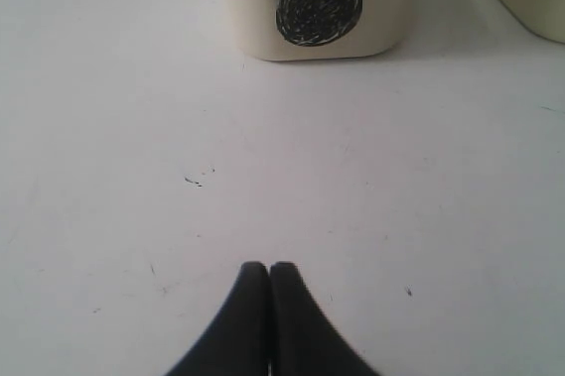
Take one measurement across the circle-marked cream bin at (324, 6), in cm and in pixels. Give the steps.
Physical span ≈ 15.5 cm
Opposite edges: (228, 5), (414, 5)
Span in the image = 414 - 228 = 186 px
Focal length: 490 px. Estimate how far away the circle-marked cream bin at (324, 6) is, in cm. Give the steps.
Depth = focal length * physical span / span in the image = 490 * 15.5 / 186 = 40.8 cm
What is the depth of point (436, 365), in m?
0.228
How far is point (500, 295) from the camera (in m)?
0.254
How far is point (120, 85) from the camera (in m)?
0.413
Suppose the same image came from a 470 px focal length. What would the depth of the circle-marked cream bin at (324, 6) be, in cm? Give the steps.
Depth = focal length * physical span / span in the image = 470 * 15.5 / 186 = 39.2 cm
